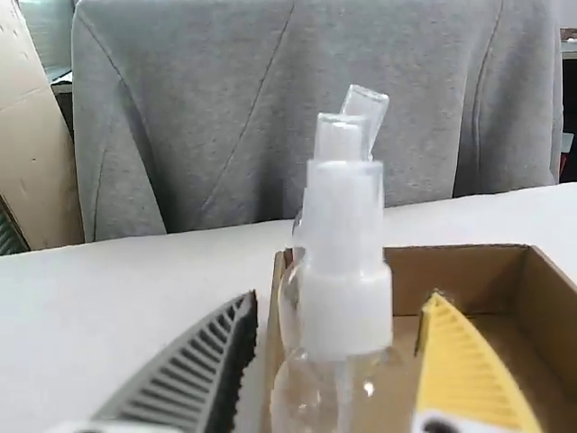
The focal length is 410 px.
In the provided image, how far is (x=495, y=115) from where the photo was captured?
0.45 m

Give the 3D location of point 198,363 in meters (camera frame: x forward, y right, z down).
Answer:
(0.091, -0.020, 0.033)

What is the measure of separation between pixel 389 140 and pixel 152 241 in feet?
0.86

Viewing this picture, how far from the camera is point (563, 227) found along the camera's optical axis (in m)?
0.38

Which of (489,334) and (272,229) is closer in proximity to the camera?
(489,334)

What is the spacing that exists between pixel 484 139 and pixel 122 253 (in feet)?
1.34

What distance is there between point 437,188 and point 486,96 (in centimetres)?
11.0

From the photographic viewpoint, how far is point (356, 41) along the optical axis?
0.37 meters

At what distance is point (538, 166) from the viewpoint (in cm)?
46.3

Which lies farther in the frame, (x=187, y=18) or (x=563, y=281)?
(x=187, y=18)

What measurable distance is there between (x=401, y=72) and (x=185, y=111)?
212 millimetres

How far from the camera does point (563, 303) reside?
0.727 ft

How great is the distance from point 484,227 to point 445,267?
15.1cm

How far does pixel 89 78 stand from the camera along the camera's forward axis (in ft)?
1.24

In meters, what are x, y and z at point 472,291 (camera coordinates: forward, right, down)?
(0.270, 0.121, 0.050)

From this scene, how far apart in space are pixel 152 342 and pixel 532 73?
1.477 ft

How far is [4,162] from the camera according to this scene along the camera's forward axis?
1086 millimetres

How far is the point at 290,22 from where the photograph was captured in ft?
1.18

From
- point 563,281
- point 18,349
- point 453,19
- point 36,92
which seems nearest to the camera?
point 563,281

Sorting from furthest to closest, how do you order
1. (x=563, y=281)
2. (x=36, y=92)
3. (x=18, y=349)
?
(x=36, y=92) → (x=18, y=349) → (x=563, y=281)

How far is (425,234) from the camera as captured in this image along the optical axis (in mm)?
389

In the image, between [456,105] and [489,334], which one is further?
[456,105]

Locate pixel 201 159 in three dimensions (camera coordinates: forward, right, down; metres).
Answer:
(0.422, -0.092, -0.060)
